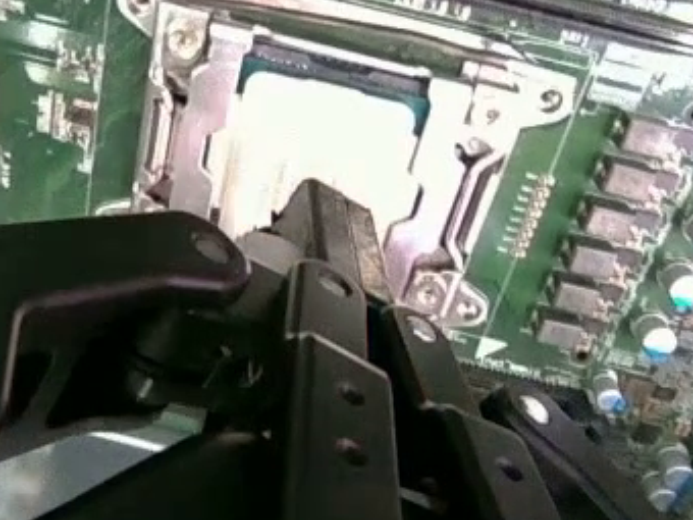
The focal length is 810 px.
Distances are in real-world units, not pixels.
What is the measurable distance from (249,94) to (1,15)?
0.06 metres

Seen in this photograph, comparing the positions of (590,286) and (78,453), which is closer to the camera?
(590,286)

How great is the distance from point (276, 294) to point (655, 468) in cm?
15.5

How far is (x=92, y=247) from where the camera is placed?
9.6 cm

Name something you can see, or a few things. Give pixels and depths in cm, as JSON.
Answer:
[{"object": "small flat square silver-grey cpu", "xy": [316, 139], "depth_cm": 18.4}]

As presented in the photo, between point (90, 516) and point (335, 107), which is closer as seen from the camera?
point (90, 516)

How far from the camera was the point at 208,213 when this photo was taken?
0.637ft

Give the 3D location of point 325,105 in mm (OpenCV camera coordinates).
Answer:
(-5, -34, 180)

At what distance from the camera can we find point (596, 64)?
0.596 ft

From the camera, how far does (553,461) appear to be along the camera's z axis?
0.11m

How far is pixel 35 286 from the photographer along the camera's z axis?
0.278 feet

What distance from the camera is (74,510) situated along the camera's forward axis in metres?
0.07

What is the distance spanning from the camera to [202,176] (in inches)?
7.48

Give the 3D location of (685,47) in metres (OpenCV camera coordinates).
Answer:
(0.070, -0.044, 0.177)

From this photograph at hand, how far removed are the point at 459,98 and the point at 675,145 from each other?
0.05m

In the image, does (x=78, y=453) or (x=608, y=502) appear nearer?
(x=608, y=502)

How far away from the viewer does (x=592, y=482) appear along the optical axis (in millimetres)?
110

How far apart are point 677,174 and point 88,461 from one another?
0.17 metres
